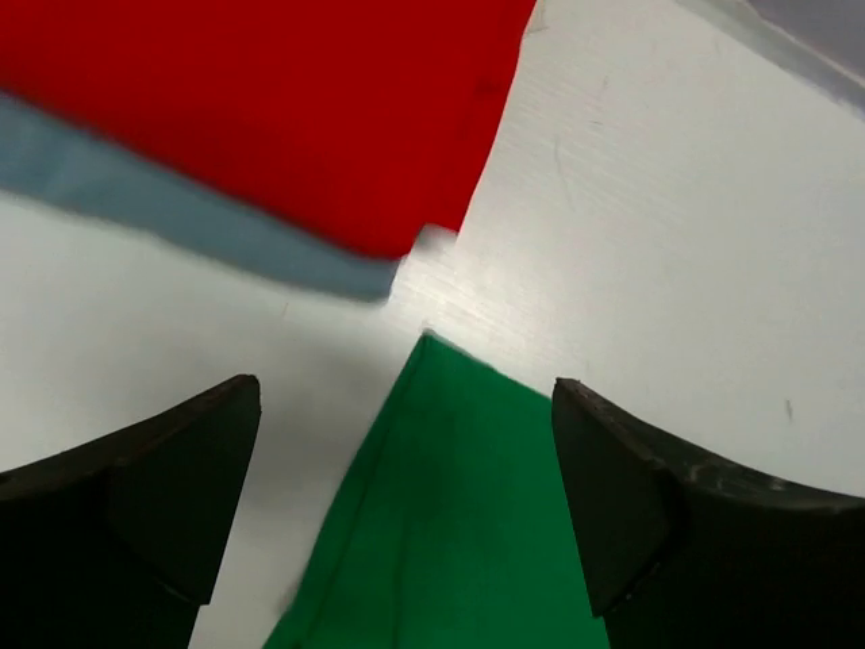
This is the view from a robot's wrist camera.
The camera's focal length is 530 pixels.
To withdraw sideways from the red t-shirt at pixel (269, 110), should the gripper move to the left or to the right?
right
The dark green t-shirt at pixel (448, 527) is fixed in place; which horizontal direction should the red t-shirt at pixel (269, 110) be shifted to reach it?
right
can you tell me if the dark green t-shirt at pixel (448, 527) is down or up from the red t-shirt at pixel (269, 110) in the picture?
down
